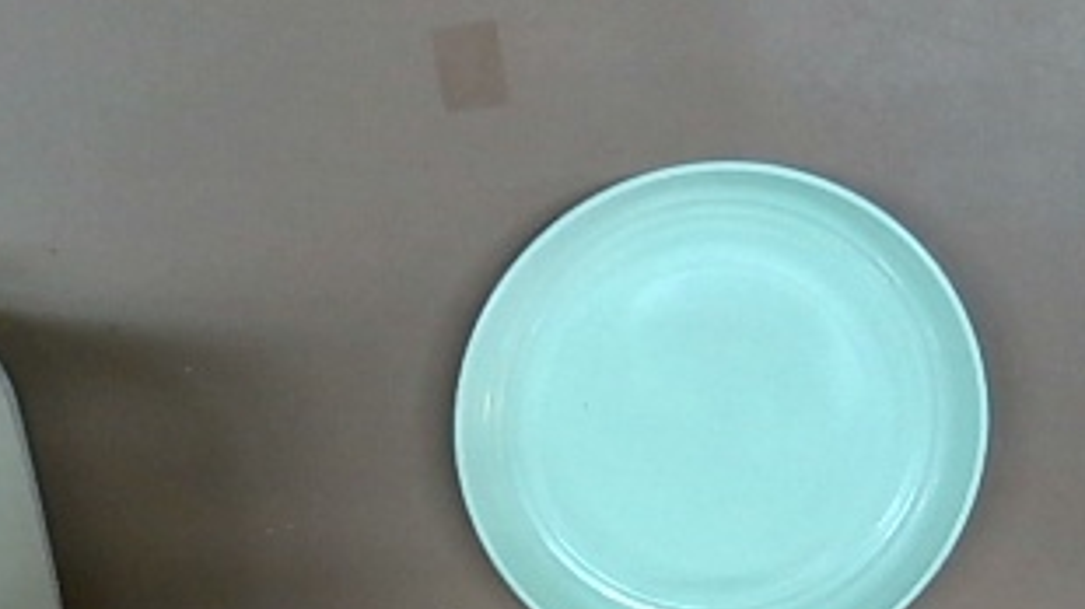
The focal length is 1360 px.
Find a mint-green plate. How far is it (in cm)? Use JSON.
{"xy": [726, 379], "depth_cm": 51.8}
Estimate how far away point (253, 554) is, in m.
0.545
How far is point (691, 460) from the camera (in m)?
0.526
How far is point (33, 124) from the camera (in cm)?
50.0
